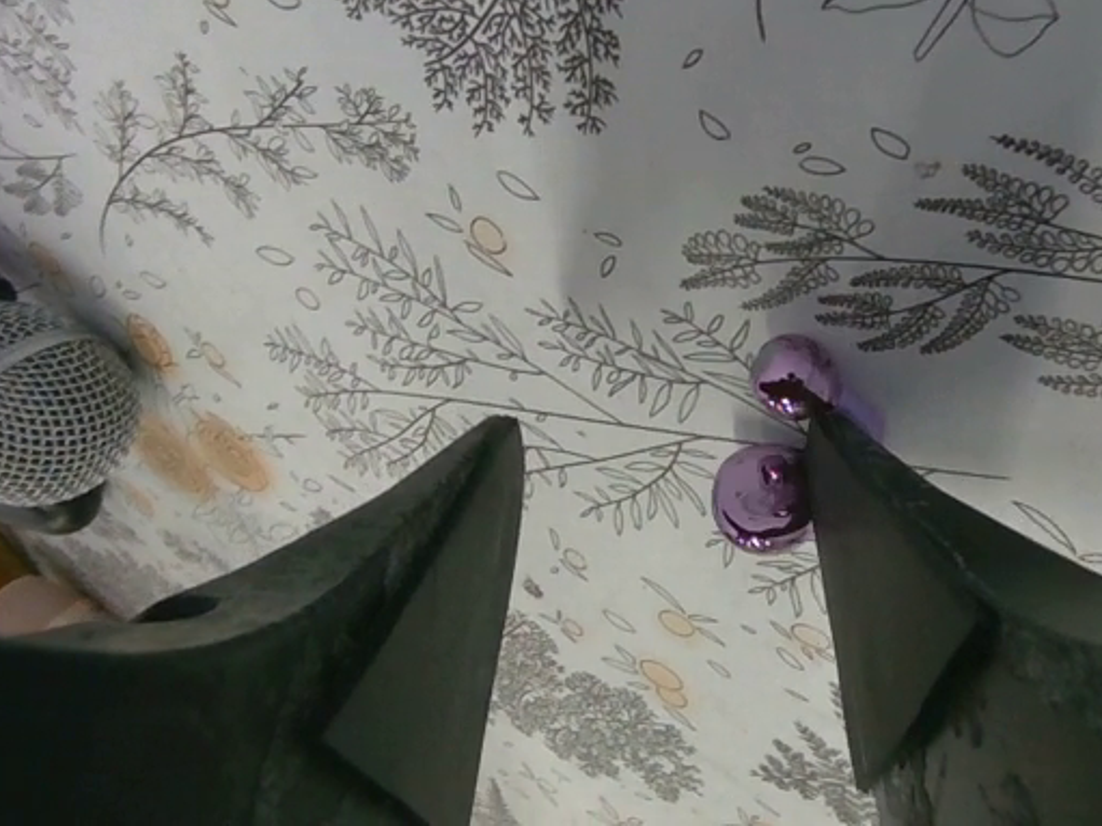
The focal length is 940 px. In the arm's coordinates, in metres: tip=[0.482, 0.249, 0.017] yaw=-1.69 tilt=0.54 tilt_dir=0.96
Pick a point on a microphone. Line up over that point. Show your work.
Microphone: at (11, 384)
Where the gripper would land: (702, 386)
Offset right in the picture ≈ -0.177 m
Offset up in the picture ≈ -0.044 m
Picture right, in the arm's axes = (cos(yaw), sin(yaw)) = (cos(-1.69), sin(-1.69)) = (-0.119, -0.993)
Picture up, in the arm's axes = (-sin(yaw), cos(yaw)) = (0.993, -0.119)
Move = offset right × picture right + offset up × picture up = -0.177 × (-0.119, -0.993) + (-0.044) × (0.993, -0.119) = (-0.023, 0.181) m
Goal = tip + move = (0.482, 0.249) + (-0.023, 0.181) = (0.459, 0.430) m
Distance to move = √((-0.023)² + 0.181²) = 0.182 m
Lined up to begin with (within 0.02 m)? 0.182 ≥ 0.02, so no
